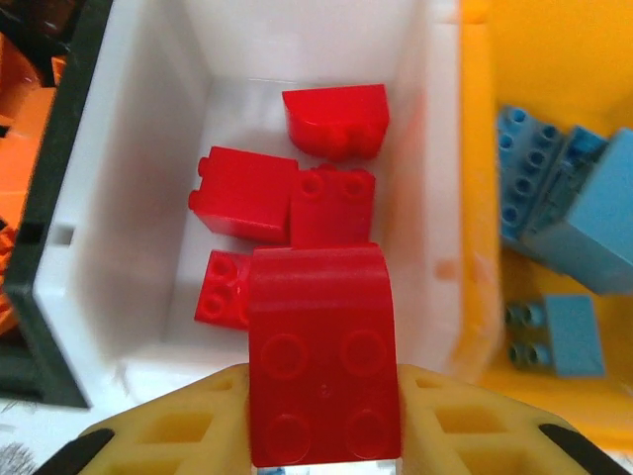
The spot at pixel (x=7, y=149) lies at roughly 153 mm from the camera.
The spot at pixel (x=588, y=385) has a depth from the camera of 140 mm.
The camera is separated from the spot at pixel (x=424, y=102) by 128 mm.
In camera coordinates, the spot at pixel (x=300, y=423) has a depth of 73 mm.
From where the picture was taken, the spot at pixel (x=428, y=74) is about 129 mm away.
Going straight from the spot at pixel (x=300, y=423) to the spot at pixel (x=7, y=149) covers 162 mm.
